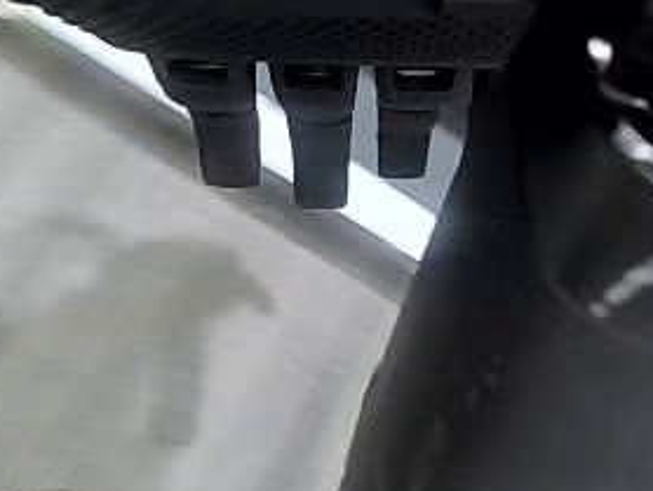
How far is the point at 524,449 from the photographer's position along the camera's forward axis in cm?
7.2

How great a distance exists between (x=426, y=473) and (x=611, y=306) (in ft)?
0.102

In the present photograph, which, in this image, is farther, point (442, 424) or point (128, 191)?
point (128, 191)

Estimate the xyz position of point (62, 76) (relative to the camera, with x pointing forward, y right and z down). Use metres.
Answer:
(0.640, -0.231, -0.150)

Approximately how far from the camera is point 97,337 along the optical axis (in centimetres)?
62.5

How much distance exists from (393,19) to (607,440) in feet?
0.154

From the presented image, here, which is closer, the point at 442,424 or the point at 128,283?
the point at 442,424

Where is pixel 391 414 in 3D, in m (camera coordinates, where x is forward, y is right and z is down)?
(0.089, 0.008, 0.021)

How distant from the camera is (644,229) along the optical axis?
0.059 meters

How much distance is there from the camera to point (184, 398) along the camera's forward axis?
63.9 centimetres

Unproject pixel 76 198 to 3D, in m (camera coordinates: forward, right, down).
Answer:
(0.632, -0.213, -0.042)

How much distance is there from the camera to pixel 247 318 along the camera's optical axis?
2.171 feet

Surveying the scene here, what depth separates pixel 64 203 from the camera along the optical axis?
629 mm

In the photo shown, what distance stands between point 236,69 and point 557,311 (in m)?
0.075

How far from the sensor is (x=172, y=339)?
0.641 metres

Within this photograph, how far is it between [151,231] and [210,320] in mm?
95

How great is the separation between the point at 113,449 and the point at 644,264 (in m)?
0.616

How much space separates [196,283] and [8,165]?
183 mm

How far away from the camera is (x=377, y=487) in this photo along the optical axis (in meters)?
0.090

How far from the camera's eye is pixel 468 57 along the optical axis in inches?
3.19
